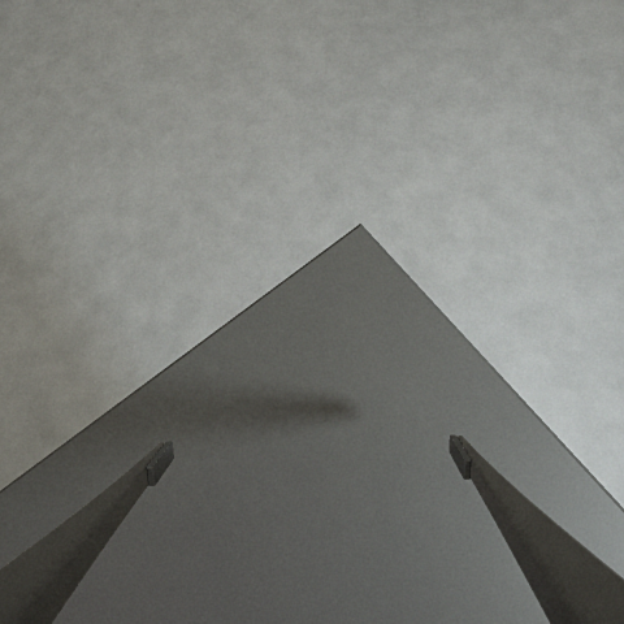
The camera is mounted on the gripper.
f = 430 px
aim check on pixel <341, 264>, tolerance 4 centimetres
no
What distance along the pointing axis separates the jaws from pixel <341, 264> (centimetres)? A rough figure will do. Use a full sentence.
Depth-wise, along the approach, pixel <341, 264> lies in front of the fingers by 7 centimetres.
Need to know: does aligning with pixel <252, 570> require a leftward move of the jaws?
yes
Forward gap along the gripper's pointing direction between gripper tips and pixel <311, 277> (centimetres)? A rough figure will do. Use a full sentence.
Depth-wise, along the approach, pixel <311, 277> lies in front of the fingers by 7 centimetres.
